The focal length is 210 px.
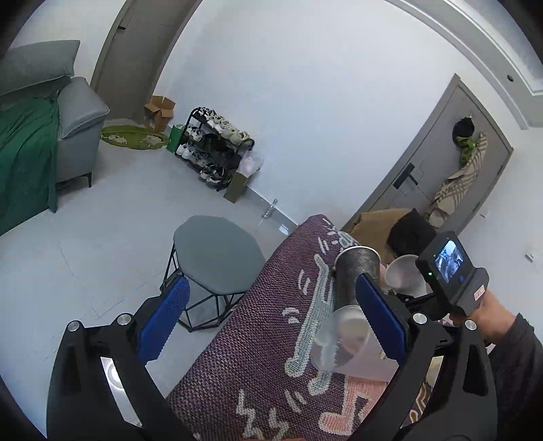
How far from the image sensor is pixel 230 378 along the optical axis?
0.137 m

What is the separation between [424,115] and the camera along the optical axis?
115.3cm

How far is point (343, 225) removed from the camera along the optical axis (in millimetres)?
1716

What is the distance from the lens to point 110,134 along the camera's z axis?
4.947ft

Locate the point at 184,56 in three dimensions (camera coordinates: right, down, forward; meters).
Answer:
(-0.973, -1.809, 1.674)

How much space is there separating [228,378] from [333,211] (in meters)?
1.689

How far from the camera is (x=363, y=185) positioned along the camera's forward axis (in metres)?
1.548

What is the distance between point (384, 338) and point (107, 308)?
41.22 inches

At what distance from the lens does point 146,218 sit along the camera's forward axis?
3.820 ft

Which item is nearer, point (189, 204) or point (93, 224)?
point (93, 224)

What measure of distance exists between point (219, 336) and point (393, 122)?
1.710 meters

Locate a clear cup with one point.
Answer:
[339,343]

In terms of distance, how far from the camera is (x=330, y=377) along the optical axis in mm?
197

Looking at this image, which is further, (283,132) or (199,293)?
(283,132)

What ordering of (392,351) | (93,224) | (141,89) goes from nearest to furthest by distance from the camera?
(392,351) < (93,224) < (141,89)

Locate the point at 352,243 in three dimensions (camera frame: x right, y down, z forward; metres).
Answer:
(0.183, 0.057, 0.445)

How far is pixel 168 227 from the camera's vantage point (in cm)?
122.3

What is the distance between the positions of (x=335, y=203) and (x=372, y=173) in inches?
15.71
